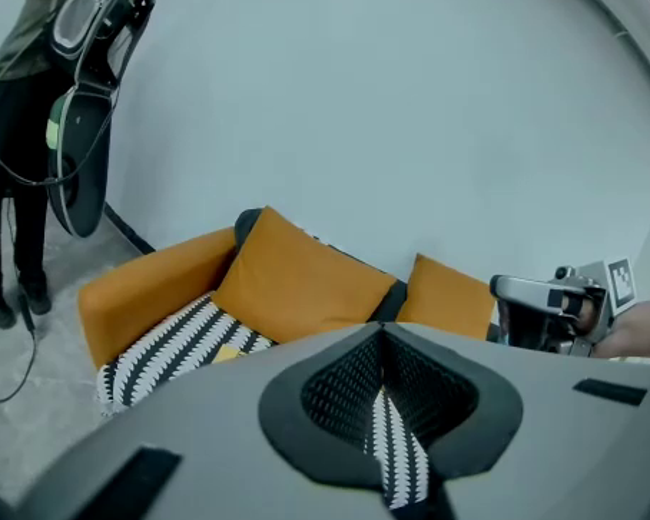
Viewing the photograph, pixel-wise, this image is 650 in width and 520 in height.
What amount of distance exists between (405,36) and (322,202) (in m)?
0.704

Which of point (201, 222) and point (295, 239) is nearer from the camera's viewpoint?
point (295, 239)

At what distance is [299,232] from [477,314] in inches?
29.06

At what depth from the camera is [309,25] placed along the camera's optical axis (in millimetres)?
529

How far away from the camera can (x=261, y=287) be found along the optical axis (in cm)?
70.3

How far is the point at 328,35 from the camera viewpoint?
1.754 ft

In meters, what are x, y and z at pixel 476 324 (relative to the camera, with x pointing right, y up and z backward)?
(0.557, -0.272, -0.698)

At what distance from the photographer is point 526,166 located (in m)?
0.564

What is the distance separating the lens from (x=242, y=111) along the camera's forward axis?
73.5 centimetres

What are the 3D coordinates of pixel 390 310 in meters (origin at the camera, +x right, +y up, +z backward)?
(0.230, -0.188, -0.767)

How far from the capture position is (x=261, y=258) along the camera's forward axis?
725mm

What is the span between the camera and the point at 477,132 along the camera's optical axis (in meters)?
0.570

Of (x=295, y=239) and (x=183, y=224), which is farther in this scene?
(x=183, y=224)

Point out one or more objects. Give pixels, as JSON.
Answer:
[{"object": "sofa", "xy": [161, 335]}]

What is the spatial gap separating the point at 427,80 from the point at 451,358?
2.811 ft

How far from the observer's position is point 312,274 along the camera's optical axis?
27.91 inches

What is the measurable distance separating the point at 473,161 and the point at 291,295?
2.640 ft

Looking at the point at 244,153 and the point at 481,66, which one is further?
the point at 244,153
